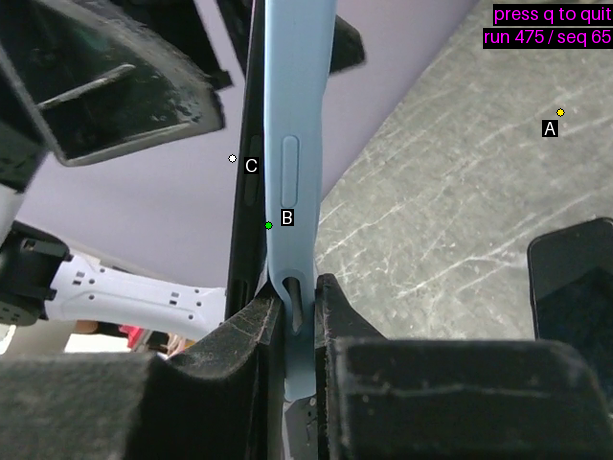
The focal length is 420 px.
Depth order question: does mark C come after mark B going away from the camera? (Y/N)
Y.
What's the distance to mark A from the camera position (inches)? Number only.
16.0
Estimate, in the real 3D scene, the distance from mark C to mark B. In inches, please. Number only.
25.2
